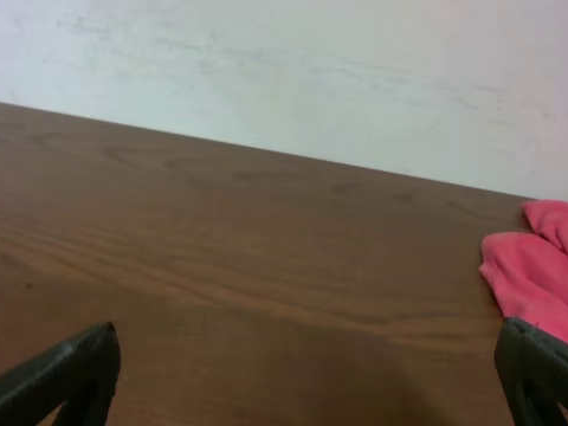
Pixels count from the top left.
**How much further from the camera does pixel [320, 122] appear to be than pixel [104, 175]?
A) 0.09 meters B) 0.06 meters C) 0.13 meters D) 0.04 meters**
A

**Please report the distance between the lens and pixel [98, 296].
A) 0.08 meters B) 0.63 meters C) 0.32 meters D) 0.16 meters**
C

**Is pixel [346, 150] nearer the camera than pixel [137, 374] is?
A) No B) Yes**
A

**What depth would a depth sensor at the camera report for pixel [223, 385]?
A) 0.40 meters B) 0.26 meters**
B

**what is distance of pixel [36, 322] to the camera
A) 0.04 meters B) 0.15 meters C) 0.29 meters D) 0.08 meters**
C

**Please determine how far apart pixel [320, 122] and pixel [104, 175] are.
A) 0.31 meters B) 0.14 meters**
A

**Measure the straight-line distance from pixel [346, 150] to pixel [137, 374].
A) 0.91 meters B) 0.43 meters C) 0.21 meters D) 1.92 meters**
B

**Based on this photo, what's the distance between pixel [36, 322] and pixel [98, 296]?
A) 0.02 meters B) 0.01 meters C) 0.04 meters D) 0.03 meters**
C

